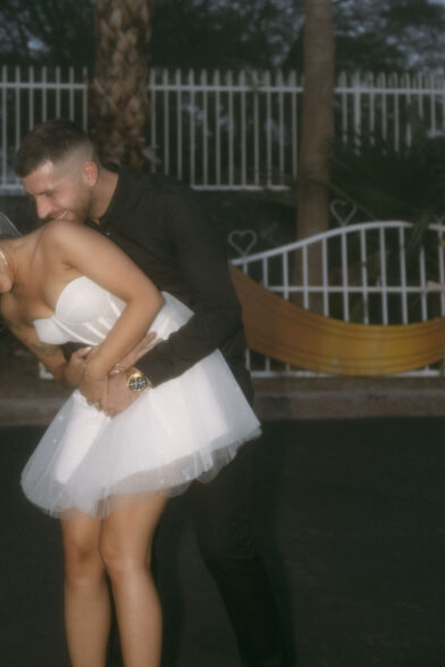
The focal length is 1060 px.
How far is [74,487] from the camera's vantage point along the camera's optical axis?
2.68 metres

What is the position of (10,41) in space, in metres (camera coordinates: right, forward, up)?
(-3.54, 17.24, 4.88)

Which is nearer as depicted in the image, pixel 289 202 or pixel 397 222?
pixel 397 222

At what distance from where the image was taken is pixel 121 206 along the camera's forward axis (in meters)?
2.92

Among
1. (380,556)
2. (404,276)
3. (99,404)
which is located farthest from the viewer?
(404,276)

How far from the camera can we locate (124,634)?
104 inches

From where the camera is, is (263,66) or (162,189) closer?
(162,189)

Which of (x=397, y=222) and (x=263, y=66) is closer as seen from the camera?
(x=397, y=222)

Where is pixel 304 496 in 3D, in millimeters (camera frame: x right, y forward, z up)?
(439, 5846, -882)

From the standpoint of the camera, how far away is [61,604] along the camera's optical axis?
412cm

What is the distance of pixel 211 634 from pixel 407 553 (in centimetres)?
128

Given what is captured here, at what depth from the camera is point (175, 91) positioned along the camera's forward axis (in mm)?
13951

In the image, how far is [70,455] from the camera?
2776mm

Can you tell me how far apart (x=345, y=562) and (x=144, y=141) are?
6367 millimetres

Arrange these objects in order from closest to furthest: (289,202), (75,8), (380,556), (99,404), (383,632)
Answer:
(99,404) < (383,632) < (380,556) < (289,202) < (75,8)

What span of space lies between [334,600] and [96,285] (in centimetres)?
206

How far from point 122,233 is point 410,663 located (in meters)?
1.75

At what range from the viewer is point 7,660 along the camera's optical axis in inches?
141

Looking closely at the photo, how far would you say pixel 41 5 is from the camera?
1740 cm

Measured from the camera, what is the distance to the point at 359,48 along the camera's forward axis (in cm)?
1826

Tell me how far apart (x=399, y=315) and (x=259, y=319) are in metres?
2.32

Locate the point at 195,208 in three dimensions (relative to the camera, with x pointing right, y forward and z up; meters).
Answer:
(-0.07, 2.90, 0.35)

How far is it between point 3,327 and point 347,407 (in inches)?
246
